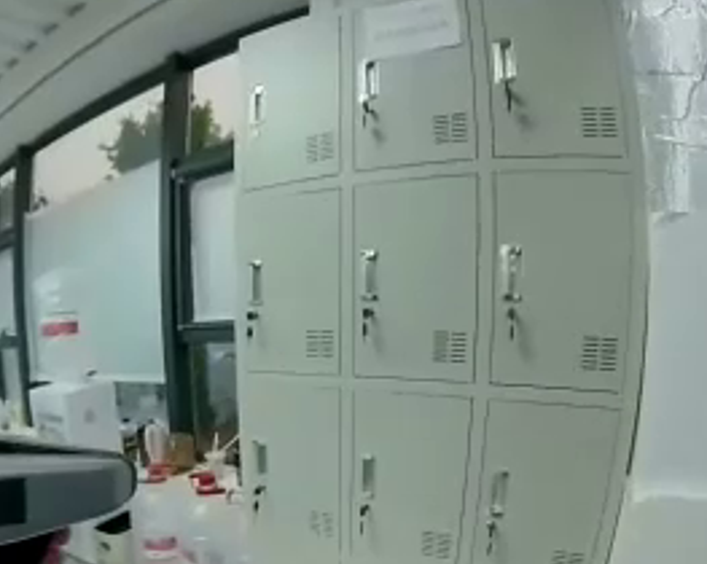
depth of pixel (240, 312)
It's about 101.5 centimeters away.

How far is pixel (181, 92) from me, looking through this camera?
Somewhere near 212.3 centimeters.

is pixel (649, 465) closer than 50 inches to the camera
yep

